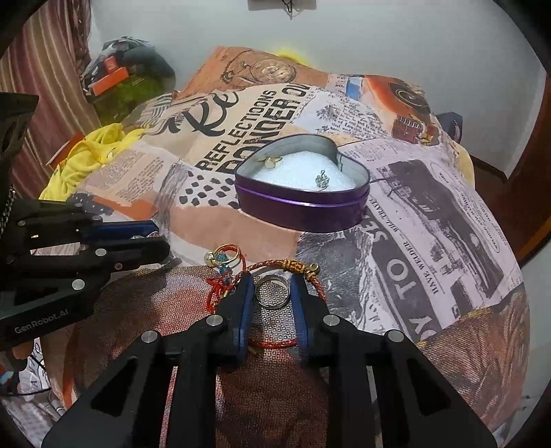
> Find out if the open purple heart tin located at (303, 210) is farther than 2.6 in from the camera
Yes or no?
yes
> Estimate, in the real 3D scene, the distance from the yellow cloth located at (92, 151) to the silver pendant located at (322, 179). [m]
about 0.629 m
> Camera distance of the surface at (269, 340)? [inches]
about 4.2 in
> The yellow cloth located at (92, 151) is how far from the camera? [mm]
about 422 mm
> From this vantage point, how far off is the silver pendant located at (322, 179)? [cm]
about 15.9 cm
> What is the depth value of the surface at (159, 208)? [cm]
about 16.8 cm
